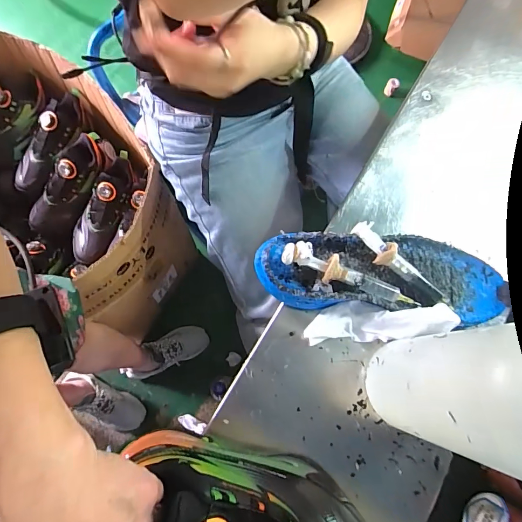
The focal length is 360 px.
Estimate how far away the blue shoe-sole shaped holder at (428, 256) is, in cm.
40.3
